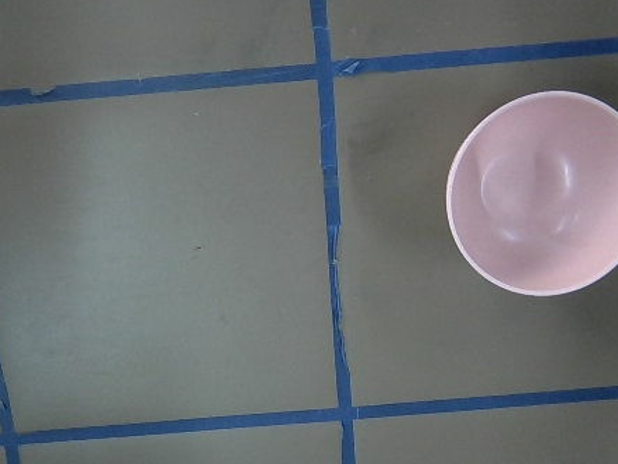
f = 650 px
Q: Work out how far the point at (375, 358) is from the camera's viewpoint. [centimetres]
A: 45.3
Q: Work out how far the point at (239, 417) is from the camera's viewpoint. [centimetres]
A: 45.9
Q: Work out how far the point at (226, 101) is from the camera's viewpoint. [centimetres]
A: 41.9
